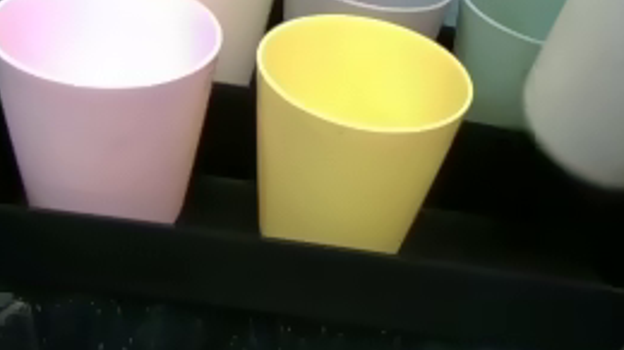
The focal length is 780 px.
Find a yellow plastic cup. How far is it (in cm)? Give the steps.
Location: (363, 85)
Edges: (342, 246), (372, 20)
Apparent span = √((372 - 342)² + (246 - 20)²) = 228 px
Actual span ≈ 8.9 cm
Depth = focal length · actual span / apparent span = 780 · 8.9 / 228 = 30.4 cm
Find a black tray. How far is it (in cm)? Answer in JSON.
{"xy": [560, 236], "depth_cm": 35.8}
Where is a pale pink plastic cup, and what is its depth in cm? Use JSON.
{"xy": [102, 41], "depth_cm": 29.5}
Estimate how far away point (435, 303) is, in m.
0.277
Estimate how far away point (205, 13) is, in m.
0.283
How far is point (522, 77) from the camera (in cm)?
33.7
